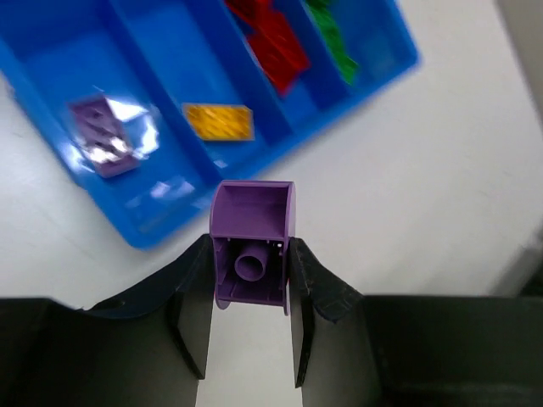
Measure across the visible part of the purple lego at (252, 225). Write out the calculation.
Real size ≈ 5.0 cm
Opposite edges: (249, 302), (254, 181)
Apparent size = √((254 - 249)² + (302 - 181)²) = 121 px
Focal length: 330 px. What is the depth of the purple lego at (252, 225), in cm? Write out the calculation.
Depth = focal length × real size / apparent size = 330 × 5.0 / 121 = 13.6 cm
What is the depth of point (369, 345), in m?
0.042
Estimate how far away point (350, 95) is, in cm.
33.8
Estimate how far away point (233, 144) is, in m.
0.343
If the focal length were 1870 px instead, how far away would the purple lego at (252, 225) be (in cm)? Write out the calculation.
Depth = focal length × real size / apparent size = 1870 × 5.0 / 121 = 77.3 cm
